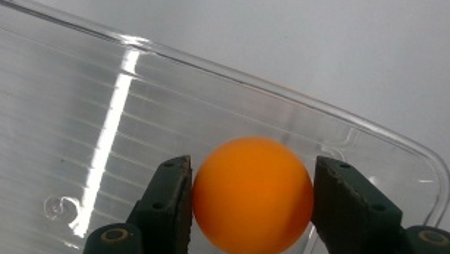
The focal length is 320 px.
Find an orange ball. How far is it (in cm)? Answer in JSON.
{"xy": [245, 213], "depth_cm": 7.8}
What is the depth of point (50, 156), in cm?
16.5
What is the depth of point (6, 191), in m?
0.17
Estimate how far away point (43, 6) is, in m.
0.16
